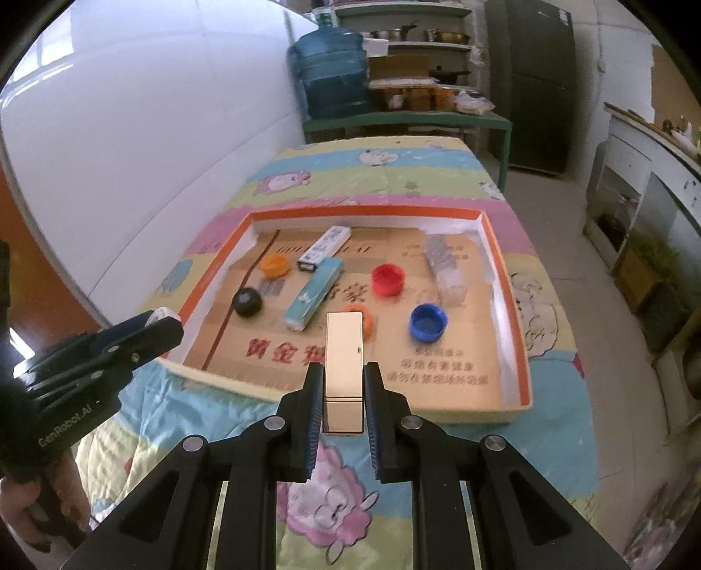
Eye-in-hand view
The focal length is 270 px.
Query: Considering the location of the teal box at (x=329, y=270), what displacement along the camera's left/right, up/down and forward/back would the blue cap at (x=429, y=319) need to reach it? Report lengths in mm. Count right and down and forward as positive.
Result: (-84, -44, 42)
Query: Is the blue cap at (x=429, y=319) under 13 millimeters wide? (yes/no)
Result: no
